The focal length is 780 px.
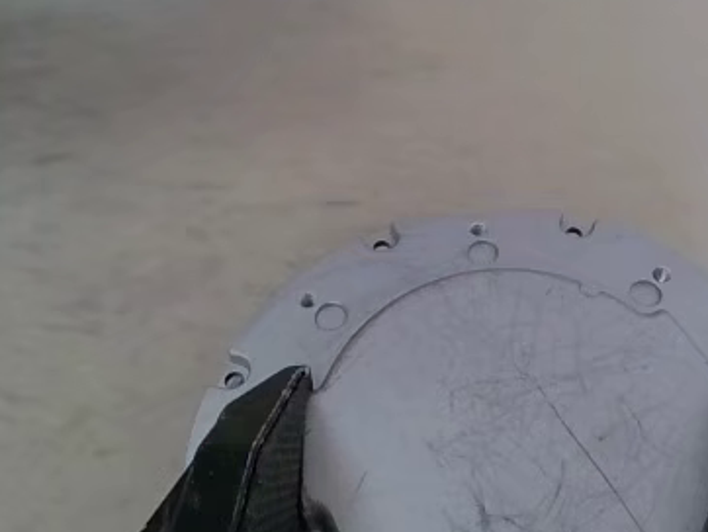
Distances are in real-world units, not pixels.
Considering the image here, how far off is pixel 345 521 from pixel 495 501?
0.02 m

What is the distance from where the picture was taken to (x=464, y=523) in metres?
0.09

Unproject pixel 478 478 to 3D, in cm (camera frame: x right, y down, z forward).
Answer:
(1.6, 2.6, 9.5)

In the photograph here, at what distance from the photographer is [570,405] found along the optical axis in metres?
0.10

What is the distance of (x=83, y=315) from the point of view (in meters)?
0.17

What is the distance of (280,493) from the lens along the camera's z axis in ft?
0.29

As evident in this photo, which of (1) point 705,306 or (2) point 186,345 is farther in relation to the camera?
(2) point 186,345

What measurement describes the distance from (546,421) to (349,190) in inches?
4.07

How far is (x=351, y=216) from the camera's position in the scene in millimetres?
185

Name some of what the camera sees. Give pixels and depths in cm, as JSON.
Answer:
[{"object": "lid", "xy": [515, 478], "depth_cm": 9.4}]

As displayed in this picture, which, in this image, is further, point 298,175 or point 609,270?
point 298,175

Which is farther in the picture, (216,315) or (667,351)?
(216,315)

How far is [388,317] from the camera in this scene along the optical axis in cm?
11.3

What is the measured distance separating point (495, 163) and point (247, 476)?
12.9 centimetres

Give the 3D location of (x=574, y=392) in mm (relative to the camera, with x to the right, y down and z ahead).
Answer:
(30, 17, 101)

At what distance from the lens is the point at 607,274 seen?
0.372 ft

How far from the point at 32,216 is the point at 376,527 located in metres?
0.14

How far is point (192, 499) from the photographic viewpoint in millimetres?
77
